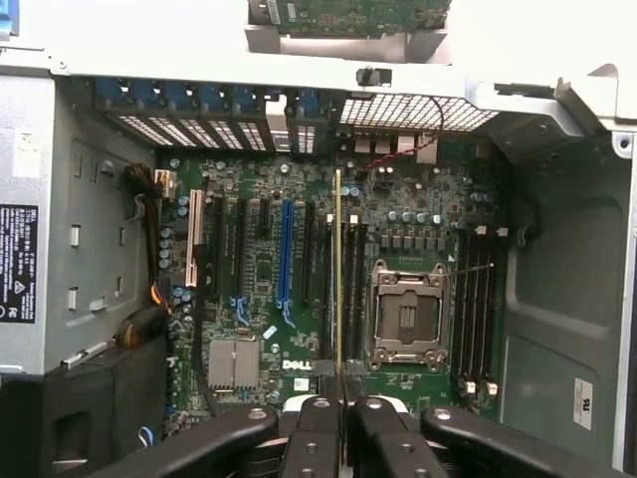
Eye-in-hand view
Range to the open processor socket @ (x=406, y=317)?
36.2 cm
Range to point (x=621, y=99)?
21.7 cm
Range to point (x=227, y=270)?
36.0 cm
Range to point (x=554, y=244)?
30.7 cm
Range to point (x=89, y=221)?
25.3 cm
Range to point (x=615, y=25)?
38.7 cm
